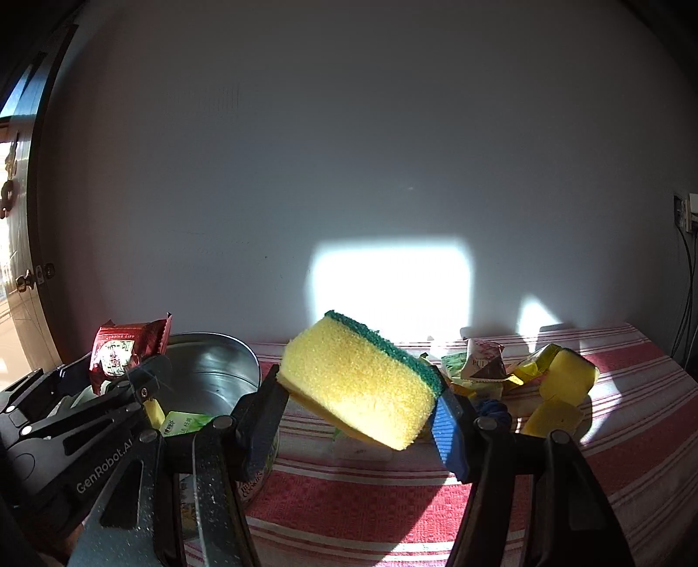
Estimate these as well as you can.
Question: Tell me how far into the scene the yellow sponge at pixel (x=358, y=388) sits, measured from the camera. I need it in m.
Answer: 0.09 meters

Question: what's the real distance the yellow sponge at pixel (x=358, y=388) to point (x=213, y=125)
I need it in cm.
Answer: 42 centimeters

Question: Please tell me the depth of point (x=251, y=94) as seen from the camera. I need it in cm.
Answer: 29 centimeters

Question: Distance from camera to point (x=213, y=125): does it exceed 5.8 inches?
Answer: yes

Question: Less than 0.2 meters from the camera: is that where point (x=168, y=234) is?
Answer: no

